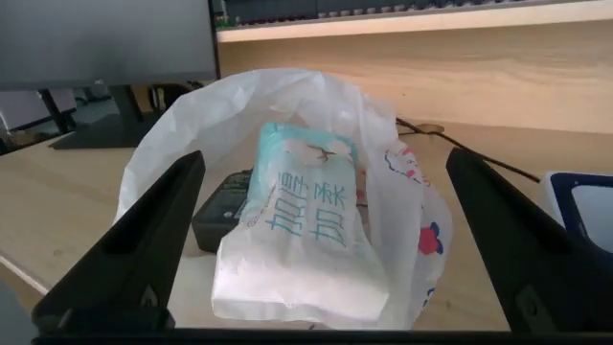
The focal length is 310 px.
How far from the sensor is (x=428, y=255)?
179 mm

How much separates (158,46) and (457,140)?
538 millimetres

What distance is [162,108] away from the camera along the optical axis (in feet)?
2.604

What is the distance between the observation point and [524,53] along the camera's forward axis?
416 millimetres

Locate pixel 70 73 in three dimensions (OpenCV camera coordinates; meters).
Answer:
(-0.500, -0.216, 0.668)

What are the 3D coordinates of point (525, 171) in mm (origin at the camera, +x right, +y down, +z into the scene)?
(254, -4, 359)

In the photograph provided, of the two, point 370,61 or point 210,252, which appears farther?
point 370,61

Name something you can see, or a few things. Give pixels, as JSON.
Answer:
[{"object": "pack", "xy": [306, 230]}]

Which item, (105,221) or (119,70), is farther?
(119,70)

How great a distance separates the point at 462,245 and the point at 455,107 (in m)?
0.298

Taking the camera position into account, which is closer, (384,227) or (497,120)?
(384,227)

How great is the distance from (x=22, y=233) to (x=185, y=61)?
0.357 meters

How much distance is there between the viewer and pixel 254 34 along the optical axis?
56.1 cm

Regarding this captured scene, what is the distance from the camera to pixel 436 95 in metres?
0.498

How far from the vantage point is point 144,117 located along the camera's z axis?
749 millimetres

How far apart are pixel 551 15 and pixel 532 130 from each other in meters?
0.150

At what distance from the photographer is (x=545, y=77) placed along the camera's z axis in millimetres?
416

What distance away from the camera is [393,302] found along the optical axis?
15.7 cm
